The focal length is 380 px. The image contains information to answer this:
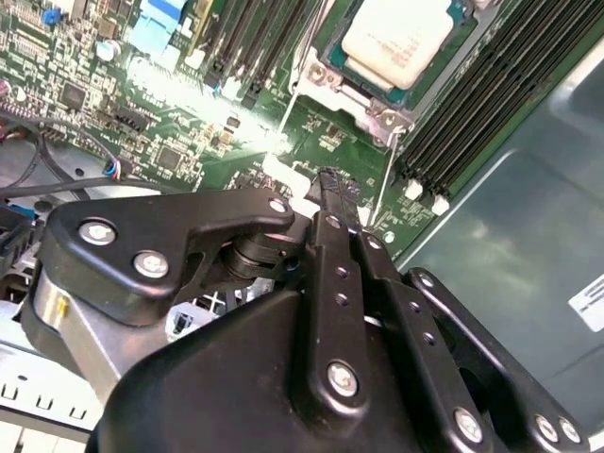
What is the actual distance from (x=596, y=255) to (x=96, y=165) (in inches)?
10.45

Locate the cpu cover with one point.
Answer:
[326,77]

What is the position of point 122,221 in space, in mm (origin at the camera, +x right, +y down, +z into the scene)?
(-36, -1, 76)

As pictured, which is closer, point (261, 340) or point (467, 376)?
point (261, 340)

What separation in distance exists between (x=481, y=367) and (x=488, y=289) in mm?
96

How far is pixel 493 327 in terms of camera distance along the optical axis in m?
0.171

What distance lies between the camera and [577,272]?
0.484ft

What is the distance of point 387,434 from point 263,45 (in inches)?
7.01

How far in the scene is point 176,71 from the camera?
19.5 cm

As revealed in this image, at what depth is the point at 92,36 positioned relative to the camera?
0.610ft

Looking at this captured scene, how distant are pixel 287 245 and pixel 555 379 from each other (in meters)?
0.113

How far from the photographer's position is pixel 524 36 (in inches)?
7.27

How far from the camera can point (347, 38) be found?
179 mm

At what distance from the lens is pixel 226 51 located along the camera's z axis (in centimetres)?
18.5

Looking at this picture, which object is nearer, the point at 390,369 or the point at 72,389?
the point at 390,369

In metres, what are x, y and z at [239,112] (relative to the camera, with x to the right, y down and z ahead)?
(-0.034, -0.062, 0.207)

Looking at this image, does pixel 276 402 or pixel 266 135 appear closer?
pixel 276 402

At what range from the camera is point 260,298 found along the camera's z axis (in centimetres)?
8.4
